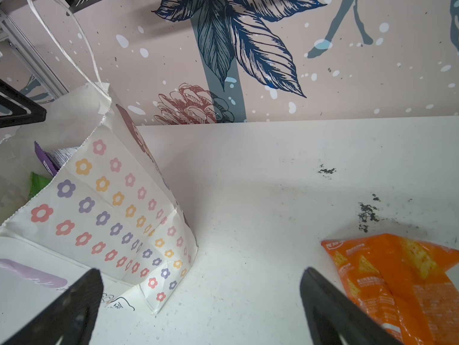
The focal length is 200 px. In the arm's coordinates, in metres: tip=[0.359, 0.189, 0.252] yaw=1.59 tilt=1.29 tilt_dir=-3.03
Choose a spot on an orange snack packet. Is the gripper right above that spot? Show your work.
Orange snack packet: pixel (400, 284)
Spot straight below the gripper: (258, 344)
Offset right in the image ~ 0.160 m
Offset up in the image ~ 0.034 m
Image right, in the arm's axes = (cos(yaw), sin(yaw)) = (cos(1.59), sin(1.59)) = (-0.019, 1.000)
Image up, in the arm's axes = (-sin(yaw), cos(yaw)) = (-1.000, -0.019)
Move = offset right * image right + offset up * image up = 0.160 * (-0.019, 1.000) + 0.034 * (-1.000, -0.019) = (-0.037, 0.159) m
Goal = tip + move = (0.359, 0.189) + (-0.037, 0.159) = (0.322, 0.348) m
Length of the move = sqrt((-0.037)**2 + 0.159**2) = 0.163 m
Lined up (within 0.02 m)? 0.163 >= 0.02, so no
